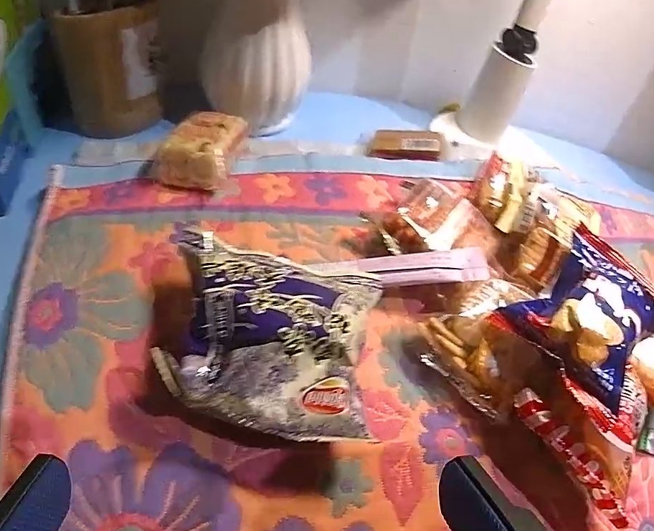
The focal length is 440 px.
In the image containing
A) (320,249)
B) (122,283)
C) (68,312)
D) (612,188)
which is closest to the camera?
(68,312)

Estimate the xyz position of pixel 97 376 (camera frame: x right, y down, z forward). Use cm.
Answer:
(-12.3, 5.8, 21.0)

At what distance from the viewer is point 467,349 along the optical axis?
9.48 inches

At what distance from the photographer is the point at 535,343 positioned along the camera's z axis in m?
0.216

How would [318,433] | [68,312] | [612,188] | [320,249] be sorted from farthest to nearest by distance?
1. [612,188]
2. [320,249]
3. [68,312]
4. [318,433]

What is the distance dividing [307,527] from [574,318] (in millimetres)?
172

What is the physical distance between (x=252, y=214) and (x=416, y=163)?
0.150 m

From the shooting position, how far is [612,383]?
7.37 inches

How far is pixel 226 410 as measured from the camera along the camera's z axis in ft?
0.607

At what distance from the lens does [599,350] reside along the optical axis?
195 millimetres

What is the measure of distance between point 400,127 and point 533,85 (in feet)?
0.626

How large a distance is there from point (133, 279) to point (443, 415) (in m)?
0.203

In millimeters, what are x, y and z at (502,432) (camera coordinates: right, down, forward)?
(110, 96, 240)

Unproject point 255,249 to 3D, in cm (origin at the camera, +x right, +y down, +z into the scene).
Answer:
(-4.6, -1.1, 28.5)

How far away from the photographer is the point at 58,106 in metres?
0.373

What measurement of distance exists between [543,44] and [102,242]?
0.484 meters

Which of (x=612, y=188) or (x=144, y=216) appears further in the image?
(x=612, y=188)

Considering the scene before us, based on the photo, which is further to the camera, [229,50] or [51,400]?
[229,50]

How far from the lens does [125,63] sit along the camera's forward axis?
307 millimetres

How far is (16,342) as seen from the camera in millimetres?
207

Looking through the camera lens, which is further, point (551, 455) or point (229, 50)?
point (229, 50)

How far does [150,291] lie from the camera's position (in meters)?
0.250

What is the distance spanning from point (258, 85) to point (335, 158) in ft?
0.277
